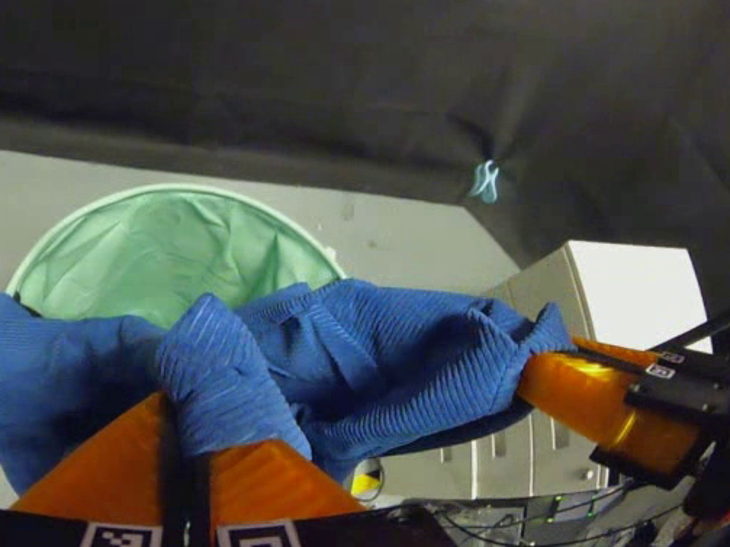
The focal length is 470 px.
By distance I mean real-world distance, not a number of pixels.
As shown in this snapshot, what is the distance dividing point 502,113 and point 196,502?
1.06 meters

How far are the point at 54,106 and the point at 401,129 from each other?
0.73 metres

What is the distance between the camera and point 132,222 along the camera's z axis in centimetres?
43.8

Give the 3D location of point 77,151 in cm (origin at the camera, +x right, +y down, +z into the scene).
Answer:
(-57.7, -27.8, 77.8)

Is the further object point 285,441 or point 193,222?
point 193,222

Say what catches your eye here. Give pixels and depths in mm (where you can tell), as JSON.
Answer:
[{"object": "laundry hamper", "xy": [170, 251], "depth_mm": 528}, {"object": "blue garment", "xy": [279, 360]}]

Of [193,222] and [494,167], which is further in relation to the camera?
[494,167]

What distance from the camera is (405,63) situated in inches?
31.43

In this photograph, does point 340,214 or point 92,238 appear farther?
point 340,214

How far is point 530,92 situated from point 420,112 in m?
0.27

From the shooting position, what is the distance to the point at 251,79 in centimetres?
74.6

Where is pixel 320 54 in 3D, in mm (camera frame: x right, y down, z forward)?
(-56, -433, 736)

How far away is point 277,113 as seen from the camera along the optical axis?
2.782 feet

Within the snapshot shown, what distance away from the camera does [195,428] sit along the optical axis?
0.13 metres

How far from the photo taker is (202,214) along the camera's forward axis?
465 mm

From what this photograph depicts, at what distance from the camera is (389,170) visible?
1.13 metres

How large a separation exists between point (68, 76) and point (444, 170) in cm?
91.7

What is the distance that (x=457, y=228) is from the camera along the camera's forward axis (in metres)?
1.34
